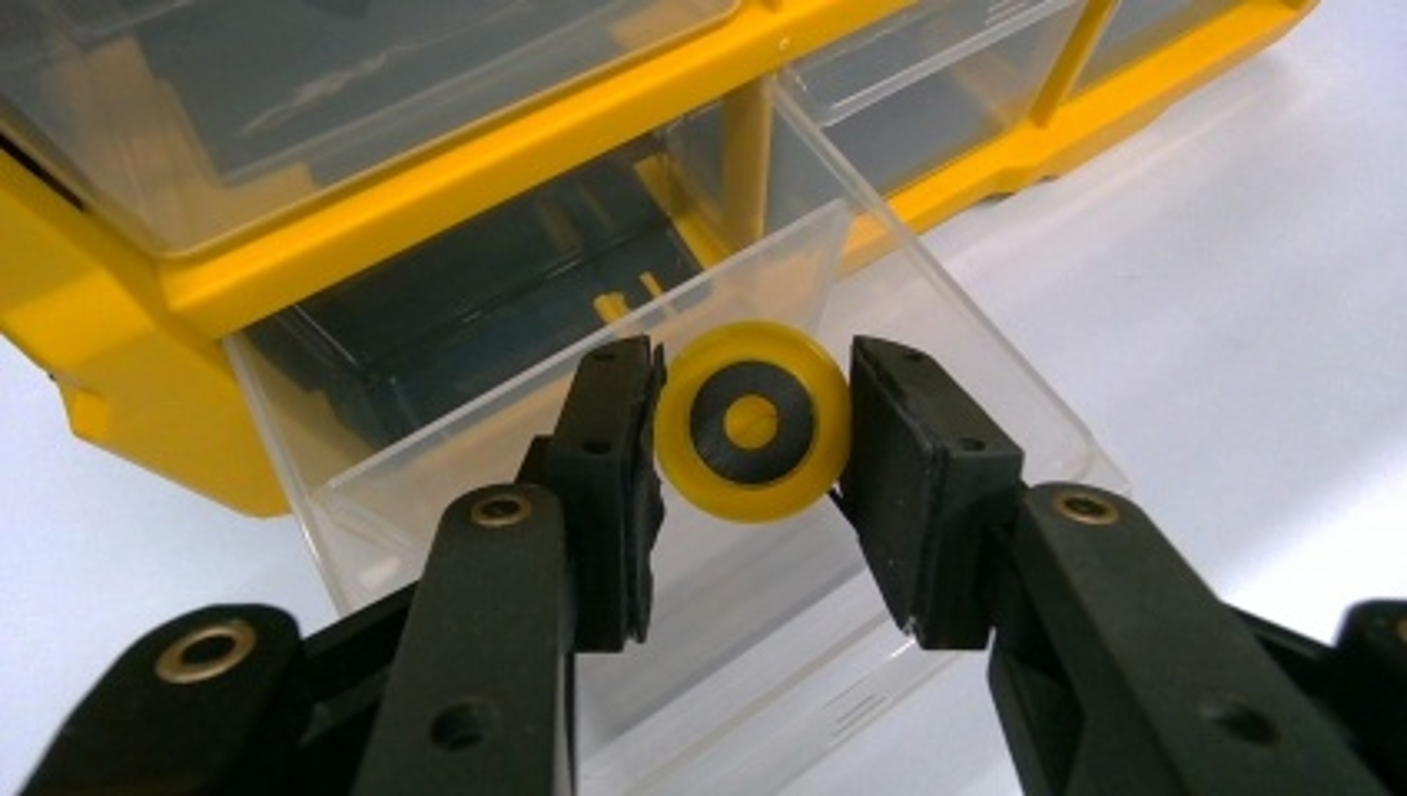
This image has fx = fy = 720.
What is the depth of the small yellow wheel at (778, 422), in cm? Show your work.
Physical size ≈ 2.5 cm
Opposite edges: (655, 422), (847, 422)
Size in the image = 847 − 655 = 192 px
Distance = focal length × physical size / size in the image = 720 × 2.5 / 192 = 9.4 cm
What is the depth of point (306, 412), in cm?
14.9
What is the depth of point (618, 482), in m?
0.078
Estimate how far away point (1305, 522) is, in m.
0.215
